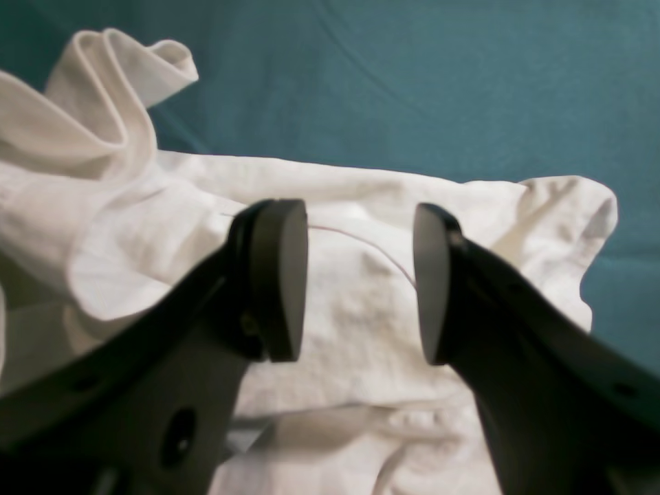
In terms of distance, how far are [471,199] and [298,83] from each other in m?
0.140

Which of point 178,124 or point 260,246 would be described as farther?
point 178,124

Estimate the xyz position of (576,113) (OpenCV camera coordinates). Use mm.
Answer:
(177, -96, 257)

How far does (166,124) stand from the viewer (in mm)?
251

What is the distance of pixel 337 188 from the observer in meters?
0.233

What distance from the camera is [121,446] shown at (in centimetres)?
5.6

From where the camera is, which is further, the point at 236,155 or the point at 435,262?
the point at 236,155

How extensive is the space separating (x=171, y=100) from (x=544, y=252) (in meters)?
0.246

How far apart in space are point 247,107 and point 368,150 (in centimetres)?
8.6

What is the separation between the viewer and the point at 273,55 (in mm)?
266

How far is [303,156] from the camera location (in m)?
0.247

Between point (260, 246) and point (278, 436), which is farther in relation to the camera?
point (278, 436)

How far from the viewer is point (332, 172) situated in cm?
23.7

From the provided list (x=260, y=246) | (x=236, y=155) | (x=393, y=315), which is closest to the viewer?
(x=260, y=246)

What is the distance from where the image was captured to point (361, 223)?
0.217 metres

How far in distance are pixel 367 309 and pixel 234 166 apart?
0.408 feet

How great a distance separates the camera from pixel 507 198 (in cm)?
22.4

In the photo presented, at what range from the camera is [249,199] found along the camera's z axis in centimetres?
23.1

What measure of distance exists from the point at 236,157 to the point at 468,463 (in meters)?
0.219

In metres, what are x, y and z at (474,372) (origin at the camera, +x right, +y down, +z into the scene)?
(0.033, 0.028, 0.083)

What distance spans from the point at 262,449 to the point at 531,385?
17.6 cm

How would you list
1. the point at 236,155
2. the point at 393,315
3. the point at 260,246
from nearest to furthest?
the point at 260,246
the point at 393,315
the point at 236,155

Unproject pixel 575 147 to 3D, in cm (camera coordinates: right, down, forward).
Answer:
(17.1, -7.0, 25.0)
